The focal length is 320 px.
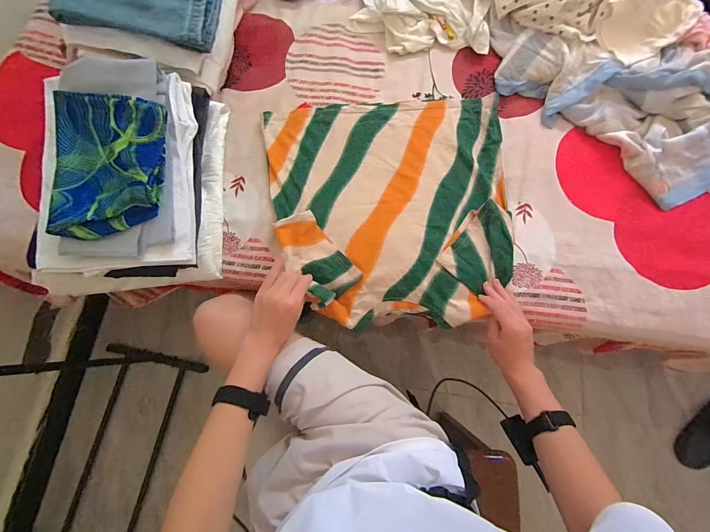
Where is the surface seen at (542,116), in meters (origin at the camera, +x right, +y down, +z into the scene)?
(0.401, -0.320, 0.689)

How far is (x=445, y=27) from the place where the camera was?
0.735 m

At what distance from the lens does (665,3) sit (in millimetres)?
673

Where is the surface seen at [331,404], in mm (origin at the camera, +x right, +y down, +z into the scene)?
(-36, 212, 492)

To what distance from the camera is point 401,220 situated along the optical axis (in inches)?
24.65

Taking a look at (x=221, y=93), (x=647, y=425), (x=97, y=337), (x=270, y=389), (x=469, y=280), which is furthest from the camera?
(x=97, y=337)

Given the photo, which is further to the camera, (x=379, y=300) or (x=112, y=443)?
(x=112, y=443)

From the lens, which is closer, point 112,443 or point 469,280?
point 469,280

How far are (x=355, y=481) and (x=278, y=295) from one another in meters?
0.280

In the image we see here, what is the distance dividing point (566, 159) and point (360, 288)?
548 mm

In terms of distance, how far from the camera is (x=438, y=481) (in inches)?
17.22

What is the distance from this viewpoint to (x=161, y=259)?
52.8 centimetres

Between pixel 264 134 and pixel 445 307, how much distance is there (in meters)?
0.508

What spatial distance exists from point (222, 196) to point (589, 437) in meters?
1.278

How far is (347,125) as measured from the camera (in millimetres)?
679

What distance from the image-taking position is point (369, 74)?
0.731 m

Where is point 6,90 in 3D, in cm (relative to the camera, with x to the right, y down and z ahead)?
(-67.7, -34.2, 62.6)

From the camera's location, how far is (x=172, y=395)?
1092 mm

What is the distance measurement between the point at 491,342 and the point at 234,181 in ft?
1.933

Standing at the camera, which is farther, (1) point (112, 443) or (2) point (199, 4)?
(1) point (112, 443)

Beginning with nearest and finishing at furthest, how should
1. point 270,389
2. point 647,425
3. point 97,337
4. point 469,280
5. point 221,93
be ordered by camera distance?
1. point 270,389
2. point 469,280
3. point 221,93
4. point 647,425
5. point 97,337

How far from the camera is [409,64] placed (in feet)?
2.406

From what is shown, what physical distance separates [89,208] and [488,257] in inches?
26.43
